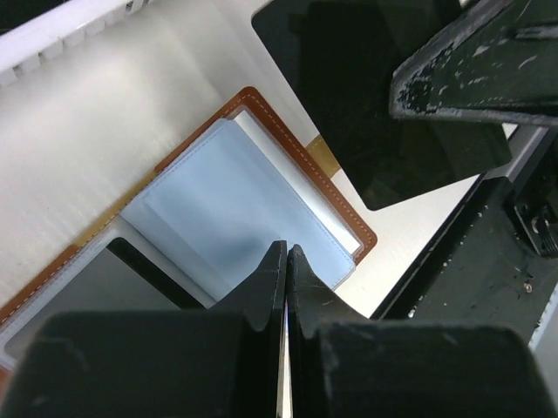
The distance from the camera to point (35, 26) is 99 millimetres.
The camera depth at point (481, 176) is 271 millimetres.
The direct distance between point (35, 26) and point (481, 176) works out to 290 millimetres.
The camera's distance to point (203, 165) is greater than its distance to point (162, 387) by 116 millimetres.
